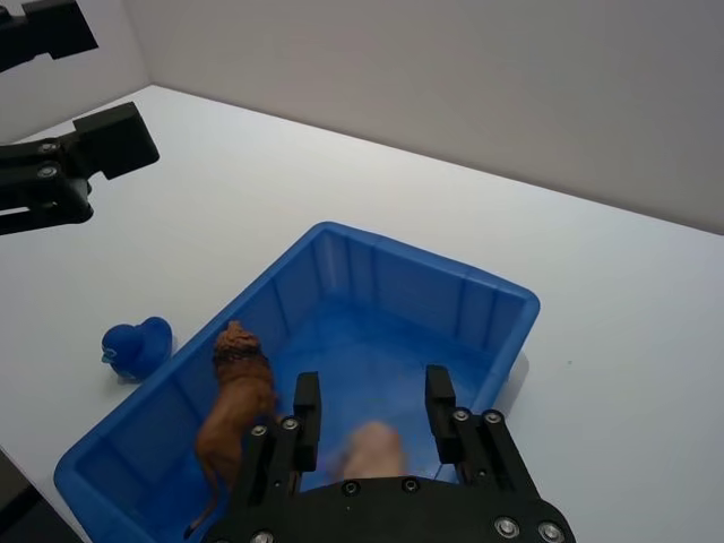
<question>What's the range from the camera to pixel [316, 436]? In mm, please. Answer in JSON.</question>
<answer>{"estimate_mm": 147}</answer>
<question>From this vantage point, how far off is pixel [546, 192]? In mm, please. Answer in JSON.</question>
<answer>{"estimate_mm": 484}</answer>
<question>Taking the small blue toy duck located at [139, 345] as the closer one, how much farther is pixel [270, 126]? In mm, please. Answer in JSON.</question>
<answer>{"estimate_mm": 314}</answer>
<question>Under 200 millimeters from the camera, pixel [694, 468]? Answer in JSON.</question>
<answer>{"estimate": false}</answer>
<question>distance between pixel [694, 468] and the small blue toy duck located at [139, 345]? In mm, please. Answer in JSON.</question>
<answer>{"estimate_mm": 381}</answer>
<question>Say the depth of the bare white tabletop located at [634, 294]. In mm, please. Answer in JSON.</question>
<answer>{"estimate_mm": 373}</answer>
<question>Tell me the distance between the camera and pixel [277, 321]. In mm, please. Answer in JSON.</question>
<answer>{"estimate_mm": 335}</answer>
<question>Where along the depth axis is pixel [493, 471], counting from the camera? In mm, please. Answer in JSON.</question>
<answer>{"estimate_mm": 133}</answer>
